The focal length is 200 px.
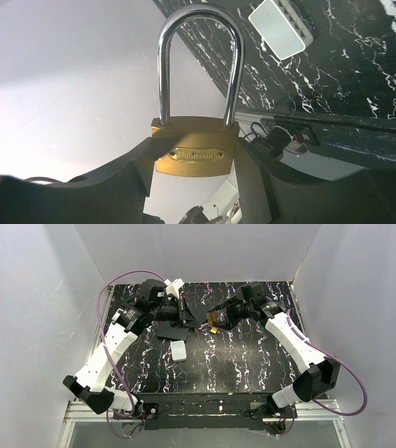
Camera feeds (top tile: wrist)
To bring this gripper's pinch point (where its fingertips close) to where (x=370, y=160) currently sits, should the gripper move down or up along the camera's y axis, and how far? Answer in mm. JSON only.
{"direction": "down", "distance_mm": 79}

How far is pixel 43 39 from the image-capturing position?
64.0 centimetres

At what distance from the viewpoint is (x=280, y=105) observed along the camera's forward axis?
0.539 m

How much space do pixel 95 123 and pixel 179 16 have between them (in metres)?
0.712

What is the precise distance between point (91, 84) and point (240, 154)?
0.714 metres

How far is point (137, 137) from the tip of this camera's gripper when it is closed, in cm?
66.0

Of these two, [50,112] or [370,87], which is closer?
[370,87]

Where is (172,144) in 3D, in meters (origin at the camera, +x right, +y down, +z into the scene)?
(-0.017, 0.020, 0.133)

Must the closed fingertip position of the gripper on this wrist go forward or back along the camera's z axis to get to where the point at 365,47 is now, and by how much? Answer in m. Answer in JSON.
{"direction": "forward", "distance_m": 0.127}

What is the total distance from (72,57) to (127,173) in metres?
0.740

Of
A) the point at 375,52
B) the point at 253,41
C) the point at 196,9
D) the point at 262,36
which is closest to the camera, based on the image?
the point at 196,9

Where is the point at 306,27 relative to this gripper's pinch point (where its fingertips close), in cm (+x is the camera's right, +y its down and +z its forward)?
(18.2, -15.6, 17.3)

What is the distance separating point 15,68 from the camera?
621 millimetres

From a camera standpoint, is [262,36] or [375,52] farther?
[262,36]

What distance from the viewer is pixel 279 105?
0.544 m

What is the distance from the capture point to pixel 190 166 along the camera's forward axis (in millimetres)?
144

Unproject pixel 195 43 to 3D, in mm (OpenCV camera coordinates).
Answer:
(-10, -233, 668)

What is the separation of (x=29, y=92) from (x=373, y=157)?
0.938 metres

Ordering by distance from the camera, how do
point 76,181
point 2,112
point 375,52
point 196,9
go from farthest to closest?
point 2,112
point 375,52
point 196,9
point 76,181

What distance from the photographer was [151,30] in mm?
751

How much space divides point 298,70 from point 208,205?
0.400 meters

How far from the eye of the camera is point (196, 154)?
137 millimetres

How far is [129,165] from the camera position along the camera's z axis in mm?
90

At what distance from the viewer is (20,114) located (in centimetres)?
63.5

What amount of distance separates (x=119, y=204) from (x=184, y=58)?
2.534ft

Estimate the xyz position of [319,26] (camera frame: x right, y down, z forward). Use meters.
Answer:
(0.184, -0.133, 0.304)
